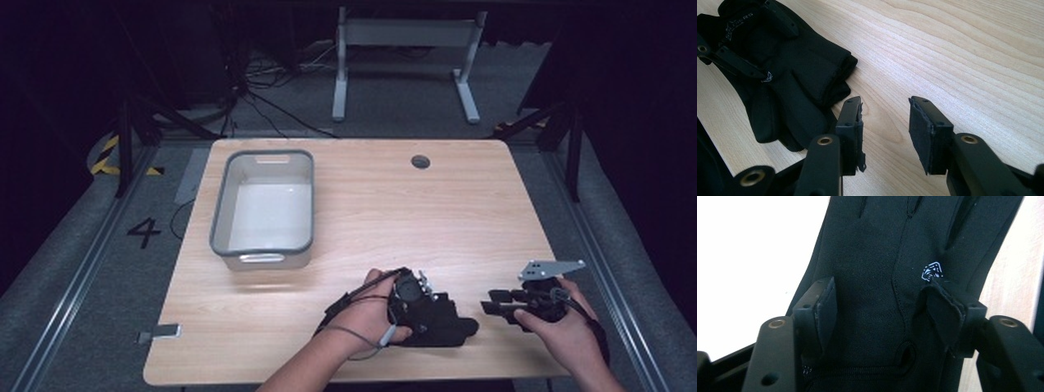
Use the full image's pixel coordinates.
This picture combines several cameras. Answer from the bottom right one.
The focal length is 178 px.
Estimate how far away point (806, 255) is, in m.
0.11
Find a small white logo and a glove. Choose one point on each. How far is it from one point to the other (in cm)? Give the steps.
Small white logo: at (932, 271), depth ≈ 10.2 cm
Glove: at (889, 278), depth ≈ 9.7 cm
Difference in the image plane ≈ 2.5 cm
Depth difference = 10.2 − 9.7 = 0.5 cm
Straight-line distance = √(difference in the image plane² + depth difference²) = √(2.5² + 0.5²) = 2.5 cm
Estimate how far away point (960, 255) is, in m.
0.10
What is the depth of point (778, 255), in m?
0.11
